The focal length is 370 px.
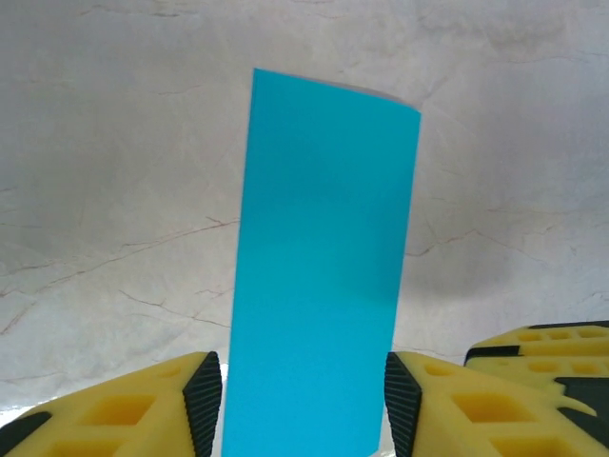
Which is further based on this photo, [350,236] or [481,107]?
[481,107]

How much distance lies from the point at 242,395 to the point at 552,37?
1.027 ft

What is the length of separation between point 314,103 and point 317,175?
33mm

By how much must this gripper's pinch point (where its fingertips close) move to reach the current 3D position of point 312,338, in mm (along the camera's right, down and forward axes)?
(6, 18, 92)

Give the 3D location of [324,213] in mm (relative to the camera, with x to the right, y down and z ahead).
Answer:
(12, -8, 180)

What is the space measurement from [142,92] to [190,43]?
0.027 meters

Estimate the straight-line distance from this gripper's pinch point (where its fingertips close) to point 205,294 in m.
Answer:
0.073

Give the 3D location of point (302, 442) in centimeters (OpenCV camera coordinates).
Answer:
(0.2, 10.8, 18.8)

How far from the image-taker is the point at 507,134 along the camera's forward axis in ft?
0.822

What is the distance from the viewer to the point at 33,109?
4.66 inches

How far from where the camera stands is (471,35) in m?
0.221

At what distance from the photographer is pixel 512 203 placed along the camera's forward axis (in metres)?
0.262

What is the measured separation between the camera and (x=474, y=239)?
0.243m

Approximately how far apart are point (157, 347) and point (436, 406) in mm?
115

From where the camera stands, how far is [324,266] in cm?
18.3

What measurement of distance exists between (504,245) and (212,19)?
233 mm

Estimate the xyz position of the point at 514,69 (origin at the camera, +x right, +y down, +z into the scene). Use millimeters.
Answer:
(144, -106, 247)

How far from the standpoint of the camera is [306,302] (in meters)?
0.180

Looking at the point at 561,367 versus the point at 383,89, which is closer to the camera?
the point at 561,367

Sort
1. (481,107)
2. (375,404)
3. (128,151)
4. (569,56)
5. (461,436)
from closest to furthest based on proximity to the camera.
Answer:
(461,436), (128,151), (375,404), (481,107), (569,56)

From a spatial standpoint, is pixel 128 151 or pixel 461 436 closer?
pixel 461 436

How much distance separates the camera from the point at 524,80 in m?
0.254

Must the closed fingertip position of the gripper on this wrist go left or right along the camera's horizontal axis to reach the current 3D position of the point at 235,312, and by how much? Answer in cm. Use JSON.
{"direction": "left", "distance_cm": 2.8}

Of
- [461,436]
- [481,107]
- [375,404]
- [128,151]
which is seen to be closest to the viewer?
[461,436]

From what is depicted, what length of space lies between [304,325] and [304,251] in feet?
0.118

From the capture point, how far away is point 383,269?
20.4cm

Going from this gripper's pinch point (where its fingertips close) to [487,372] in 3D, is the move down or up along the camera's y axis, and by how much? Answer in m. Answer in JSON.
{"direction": "down", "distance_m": 0.020}
